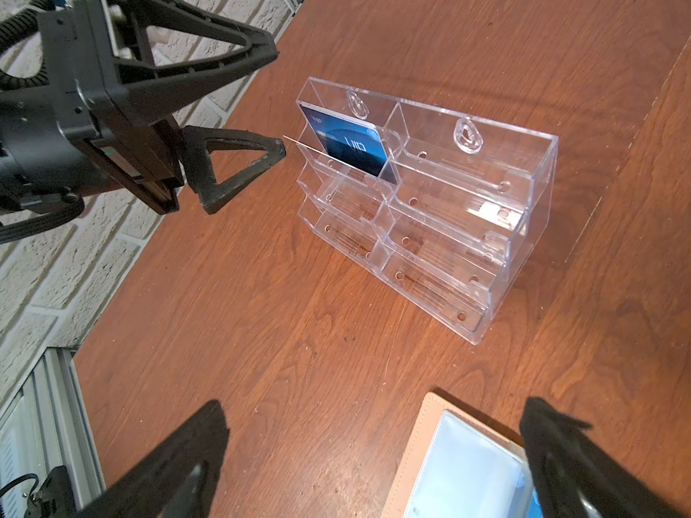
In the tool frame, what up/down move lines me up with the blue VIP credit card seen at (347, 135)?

The gripper should go 56 mm up.

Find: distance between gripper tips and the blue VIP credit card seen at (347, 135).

It measures 187 mm.

